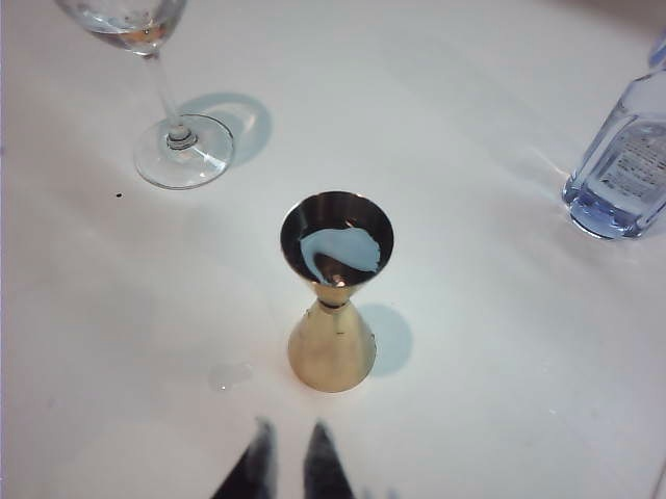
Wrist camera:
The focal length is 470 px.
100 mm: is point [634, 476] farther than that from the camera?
yes
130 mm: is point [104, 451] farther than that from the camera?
yes
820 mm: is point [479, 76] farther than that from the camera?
no
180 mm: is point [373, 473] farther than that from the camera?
yes
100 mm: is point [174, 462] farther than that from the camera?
yes
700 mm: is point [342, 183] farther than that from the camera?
no
